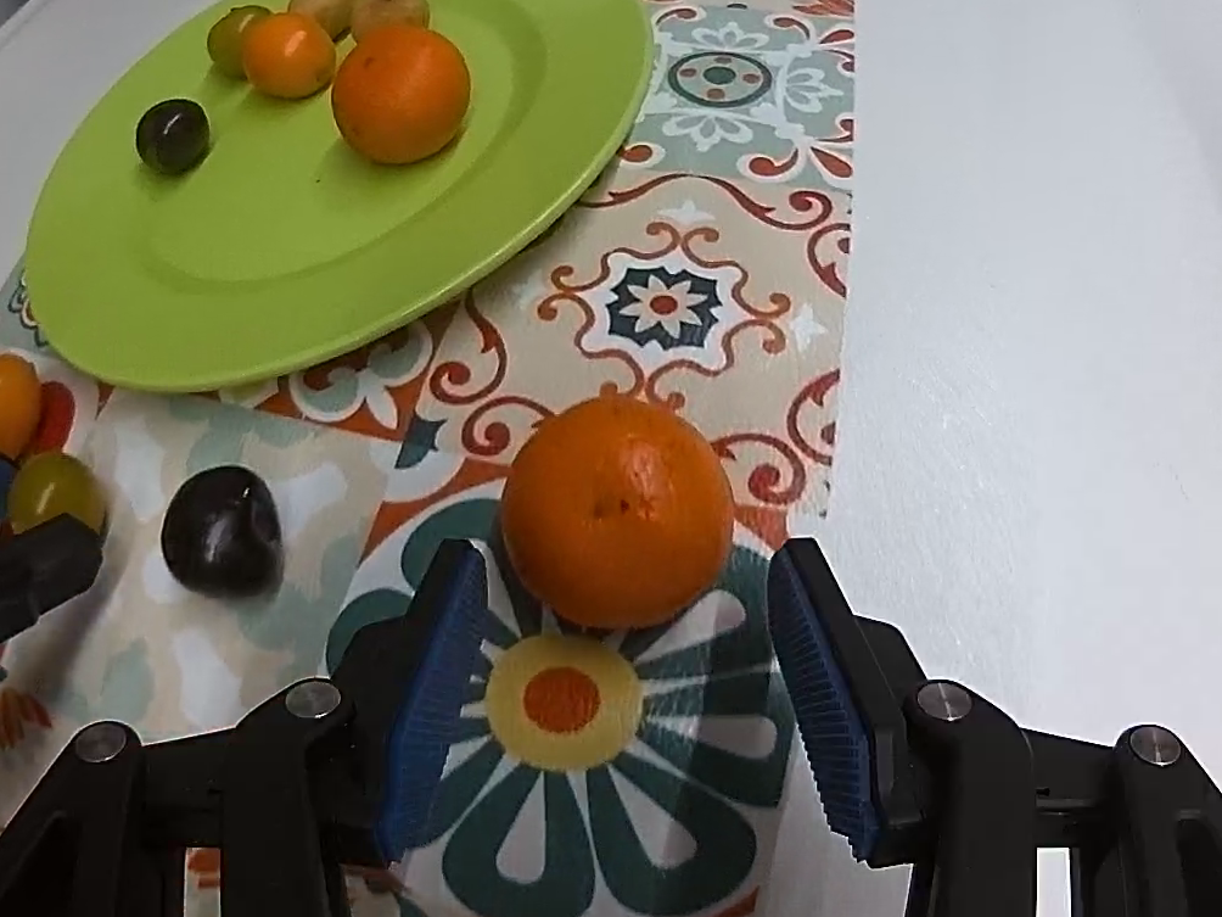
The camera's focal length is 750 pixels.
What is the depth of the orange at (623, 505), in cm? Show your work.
Actual span ≈ 3.9 cm
Opposite edges: (548, 609), (686, 420)
Span in pixels = √((686 - 548)² + (609 - 420)²) = 234 px
Distance from the camera = focal length × actual span / span in pixels = 750 × 3.9 / 234 = 12.5 cm
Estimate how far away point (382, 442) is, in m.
0.16
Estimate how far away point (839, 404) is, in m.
0.16
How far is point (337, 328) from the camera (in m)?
0.15
